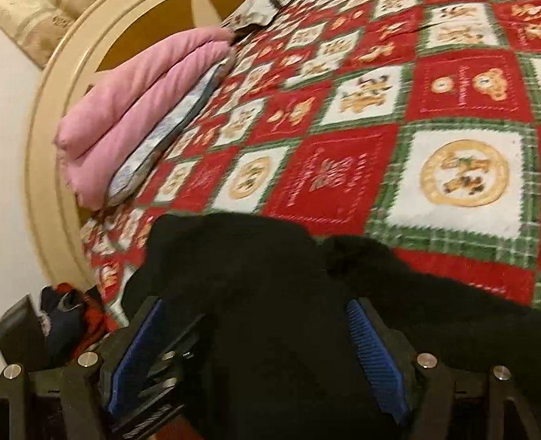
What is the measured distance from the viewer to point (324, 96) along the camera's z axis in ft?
0.90

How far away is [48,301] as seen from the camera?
71.4cm

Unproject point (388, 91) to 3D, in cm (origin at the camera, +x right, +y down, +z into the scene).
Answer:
(10.0, -10.8, 21.1)

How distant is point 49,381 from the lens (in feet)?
0.19

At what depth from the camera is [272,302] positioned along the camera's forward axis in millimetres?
161

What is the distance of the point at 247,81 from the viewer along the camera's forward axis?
0.52 metres

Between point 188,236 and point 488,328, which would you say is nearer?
point 488,328

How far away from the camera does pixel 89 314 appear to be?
25.19 inches

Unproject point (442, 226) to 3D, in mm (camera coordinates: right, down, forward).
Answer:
(86, 3, 126)

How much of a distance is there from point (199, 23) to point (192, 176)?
101.2cm

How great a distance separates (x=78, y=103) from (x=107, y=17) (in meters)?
0.57

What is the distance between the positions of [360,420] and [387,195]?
4.71 inches

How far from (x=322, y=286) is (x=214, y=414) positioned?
3.91 inches

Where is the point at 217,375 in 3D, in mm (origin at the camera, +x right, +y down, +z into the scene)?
(-31, 94, 154)

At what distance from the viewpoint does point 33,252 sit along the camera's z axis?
2.451 feet

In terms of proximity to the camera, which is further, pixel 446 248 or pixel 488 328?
pixel 446 248

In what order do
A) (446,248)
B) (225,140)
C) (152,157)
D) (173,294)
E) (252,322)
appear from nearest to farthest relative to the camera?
(446,248), (252,322), (173,294), (225,140), (152,157)

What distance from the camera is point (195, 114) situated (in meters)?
0.63

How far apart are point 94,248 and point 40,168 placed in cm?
39.5

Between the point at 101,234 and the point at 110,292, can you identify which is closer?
the point at 110,292

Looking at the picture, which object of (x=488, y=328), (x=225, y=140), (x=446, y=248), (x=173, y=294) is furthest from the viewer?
(x=225, y=140)

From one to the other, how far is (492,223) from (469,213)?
0.045ft

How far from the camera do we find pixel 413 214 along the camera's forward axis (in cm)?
14.1
